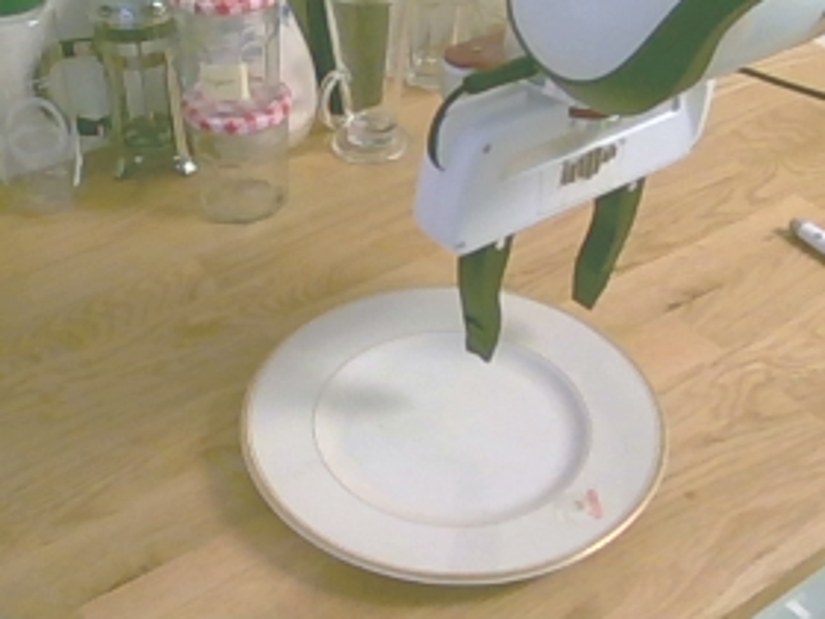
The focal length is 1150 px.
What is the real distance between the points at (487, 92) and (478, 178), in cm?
4.3
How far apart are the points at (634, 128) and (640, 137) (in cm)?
0.9
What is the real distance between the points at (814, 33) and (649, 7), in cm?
10.8
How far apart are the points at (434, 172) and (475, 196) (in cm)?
2.4
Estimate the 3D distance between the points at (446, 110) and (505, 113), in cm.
3.3
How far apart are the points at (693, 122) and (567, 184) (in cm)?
10.1
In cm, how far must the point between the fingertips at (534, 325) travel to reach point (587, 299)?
4.1
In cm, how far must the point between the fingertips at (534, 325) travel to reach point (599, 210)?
8.1
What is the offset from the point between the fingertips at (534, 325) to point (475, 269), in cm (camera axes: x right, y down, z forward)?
-4.4, -3.4, -6.8
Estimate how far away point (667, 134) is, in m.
0.661
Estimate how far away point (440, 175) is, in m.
0.580
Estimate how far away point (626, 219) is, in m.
0.695
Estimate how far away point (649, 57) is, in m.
0.422
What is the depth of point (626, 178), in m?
0.658
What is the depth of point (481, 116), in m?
0.570
